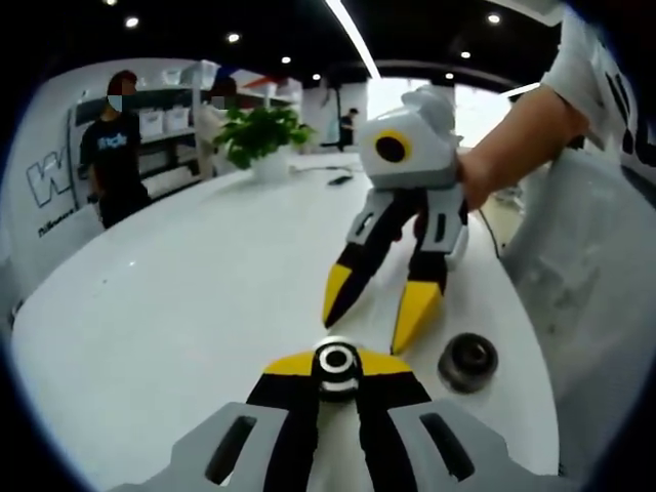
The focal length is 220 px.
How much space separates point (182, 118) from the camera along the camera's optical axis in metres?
1.51

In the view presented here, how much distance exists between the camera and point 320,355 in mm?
122

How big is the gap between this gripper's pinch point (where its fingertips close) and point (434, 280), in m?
0.07

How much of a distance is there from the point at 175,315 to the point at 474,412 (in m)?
0.27

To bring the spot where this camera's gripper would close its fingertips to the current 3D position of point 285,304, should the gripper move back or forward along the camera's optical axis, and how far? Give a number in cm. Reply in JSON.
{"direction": "forward", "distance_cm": 7.5}

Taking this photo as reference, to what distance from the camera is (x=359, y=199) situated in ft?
1.54

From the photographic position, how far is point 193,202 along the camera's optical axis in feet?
2.00

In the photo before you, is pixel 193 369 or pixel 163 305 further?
pixel 163 305

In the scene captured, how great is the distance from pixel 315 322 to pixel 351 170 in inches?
29.72

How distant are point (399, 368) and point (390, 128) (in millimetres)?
150

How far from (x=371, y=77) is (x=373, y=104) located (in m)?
0.68

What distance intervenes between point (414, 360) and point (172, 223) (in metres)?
0.57

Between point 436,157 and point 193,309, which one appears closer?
point 436,157

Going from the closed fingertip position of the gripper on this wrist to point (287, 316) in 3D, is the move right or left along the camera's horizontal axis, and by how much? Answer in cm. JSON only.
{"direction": "left", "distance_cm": 4.3}

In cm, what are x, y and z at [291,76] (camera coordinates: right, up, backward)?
(-84.6, 356.0, -329.0)

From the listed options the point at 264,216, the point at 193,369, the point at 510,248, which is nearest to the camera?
the point at 193,369

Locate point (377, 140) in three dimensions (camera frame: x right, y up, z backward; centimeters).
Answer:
(3.3, 8.3, -14.5)

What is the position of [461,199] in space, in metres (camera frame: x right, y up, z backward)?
(0.098, 0.040, -0.142)

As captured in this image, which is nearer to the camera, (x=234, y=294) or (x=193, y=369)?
(x=193, y=369)

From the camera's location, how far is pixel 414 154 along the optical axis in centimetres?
14.0

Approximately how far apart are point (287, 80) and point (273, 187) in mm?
4044

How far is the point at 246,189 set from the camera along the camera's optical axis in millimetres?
675

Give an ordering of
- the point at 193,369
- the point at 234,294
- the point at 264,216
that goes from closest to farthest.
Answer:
the point at 193,369 → the point at 234,294 → the point at 264,216

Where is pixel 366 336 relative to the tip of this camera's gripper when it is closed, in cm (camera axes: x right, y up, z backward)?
(2.2, -0.6, -4.0)

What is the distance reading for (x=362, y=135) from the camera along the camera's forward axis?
0.15m

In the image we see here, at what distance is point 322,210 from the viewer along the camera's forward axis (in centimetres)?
41.3

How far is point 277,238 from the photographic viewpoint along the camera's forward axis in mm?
315
